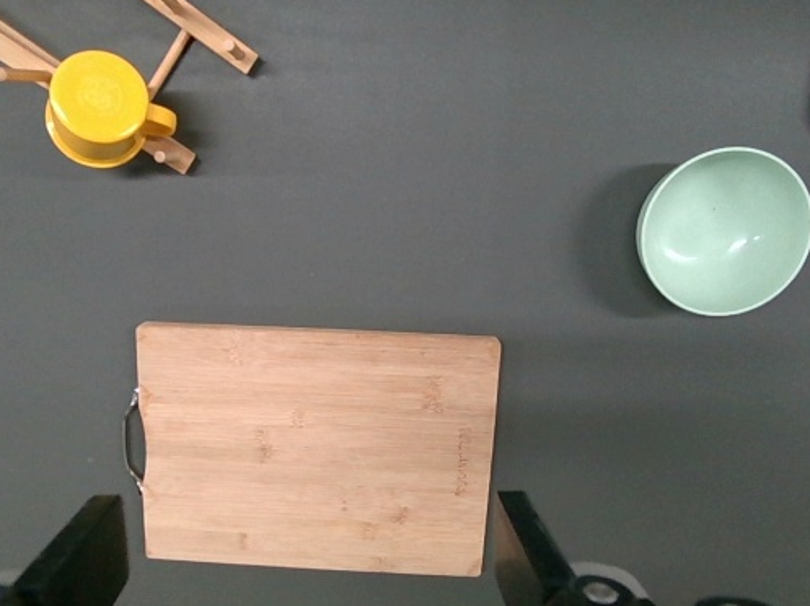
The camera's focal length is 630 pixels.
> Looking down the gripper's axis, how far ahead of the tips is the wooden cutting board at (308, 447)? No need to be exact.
It's 42 cm.
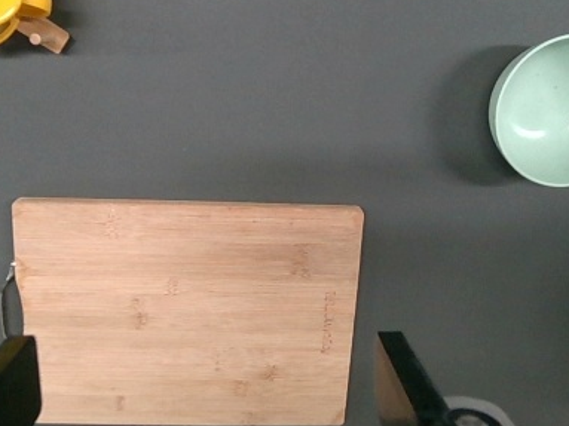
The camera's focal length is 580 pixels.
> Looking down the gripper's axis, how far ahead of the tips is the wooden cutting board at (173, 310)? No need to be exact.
It's 39 cm.
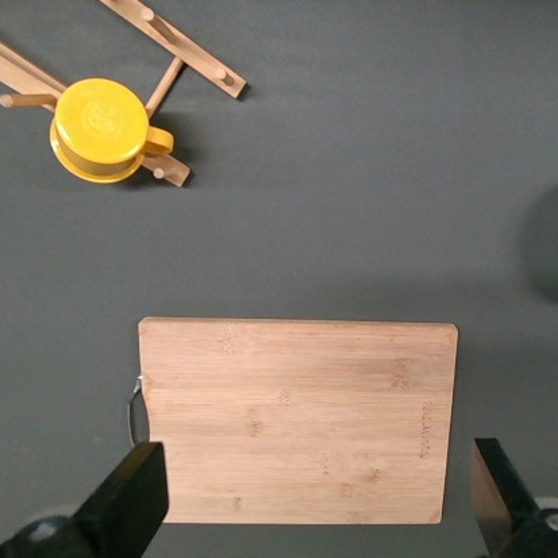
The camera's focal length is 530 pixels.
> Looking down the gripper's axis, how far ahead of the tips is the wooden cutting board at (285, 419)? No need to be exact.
It's 39 cm.
